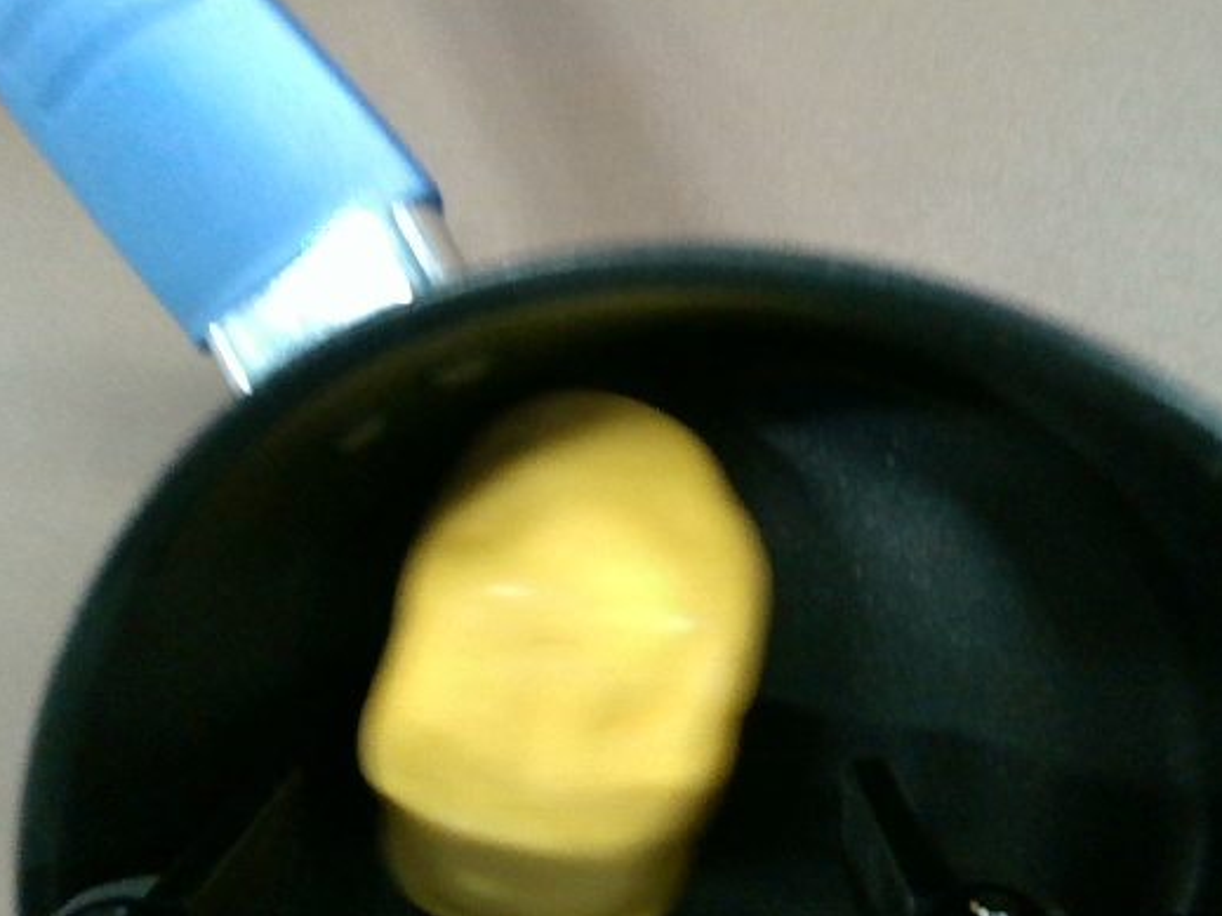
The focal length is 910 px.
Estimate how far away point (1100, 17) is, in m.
0.150
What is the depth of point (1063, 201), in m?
0.154
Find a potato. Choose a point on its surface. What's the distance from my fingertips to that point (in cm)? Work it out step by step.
Where the fingertips would meet: pixel (577, 780), depth ≈ 16.4 cm
Potato: pixel (575, 695), depth ≈ 11.5 cm
Ahead = object depth − fingertip depth = 11.5 − 16.4 = -4.9 cm
Right of the fingertips ≈ 0.3 cm
Down from the fingertips ≈ -2.9 cm
Straight-line distance = √(ahead² + right² + down²) = √((-4.9)² + 0.3² + (-2.9)²) = 5.7 cm
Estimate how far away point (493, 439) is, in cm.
12.5
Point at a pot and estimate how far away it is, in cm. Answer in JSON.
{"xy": [1008, 589], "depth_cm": 15.5}
